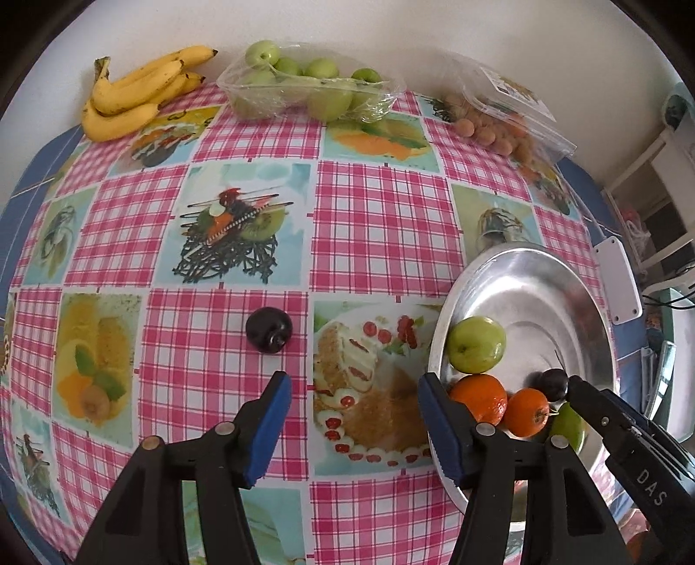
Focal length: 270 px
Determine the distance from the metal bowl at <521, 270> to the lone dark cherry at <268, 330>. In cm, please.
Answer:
They're about 20.3 cm apart.
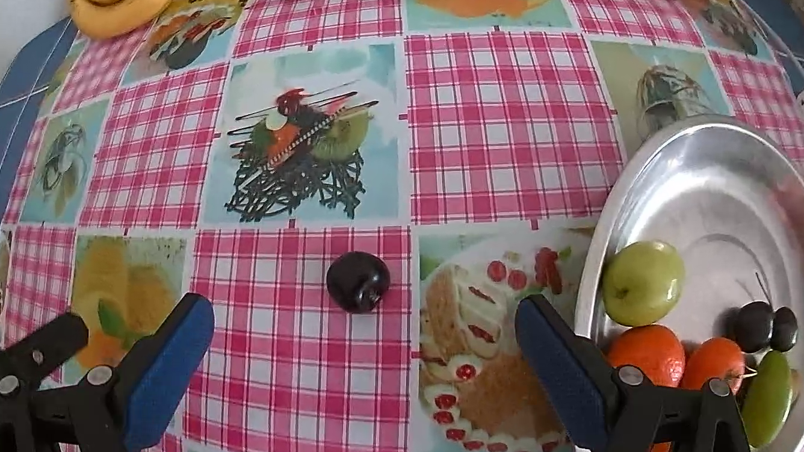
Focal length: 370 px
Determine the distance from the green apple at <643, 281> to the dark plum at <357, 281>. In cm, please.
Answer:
They're about 12.0 cm apart.
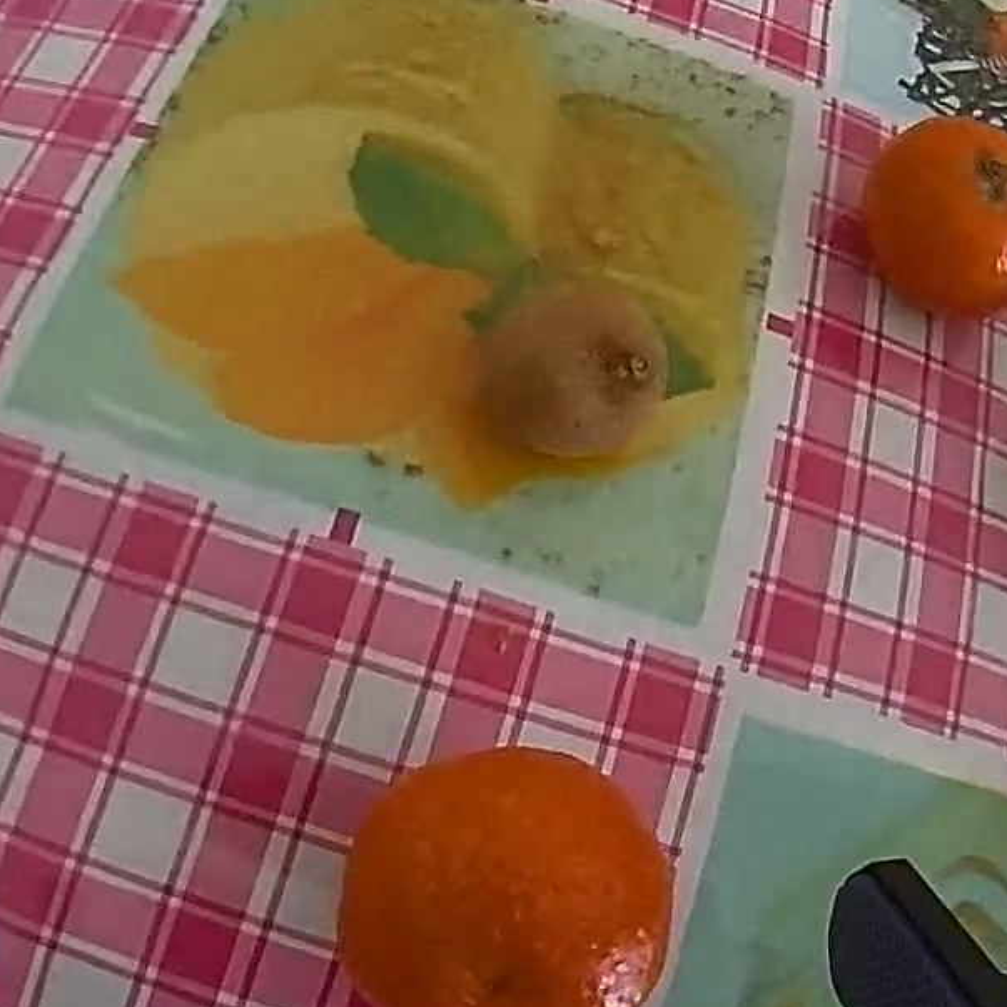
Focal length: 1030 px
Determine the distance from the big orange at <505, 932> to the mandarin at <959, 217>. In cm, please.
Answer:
They're about 13.2 cm apart.
